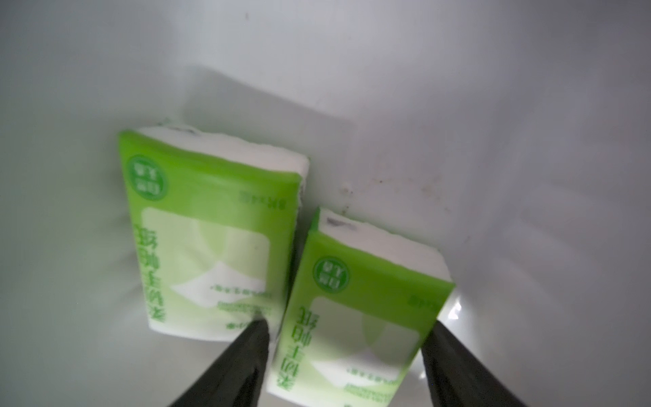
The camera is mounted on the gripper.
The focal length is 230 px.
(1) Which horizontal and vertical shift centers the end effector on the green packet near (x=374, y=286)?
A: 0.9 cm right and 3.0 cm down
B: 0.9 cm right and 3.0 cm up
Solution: B
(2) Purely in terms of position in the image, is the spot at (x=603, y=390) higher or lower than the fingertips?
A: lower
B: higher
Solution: A
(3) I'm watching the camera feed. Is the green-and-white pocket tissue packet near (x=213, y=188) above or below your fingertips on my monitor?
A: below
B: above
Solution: B
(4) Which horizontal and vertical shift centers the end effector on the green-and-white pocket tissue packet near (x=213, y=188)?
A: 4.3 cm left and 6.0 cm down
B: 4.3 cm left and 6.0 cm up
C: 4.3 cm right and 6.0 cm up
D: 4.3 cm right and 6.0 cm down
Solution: B
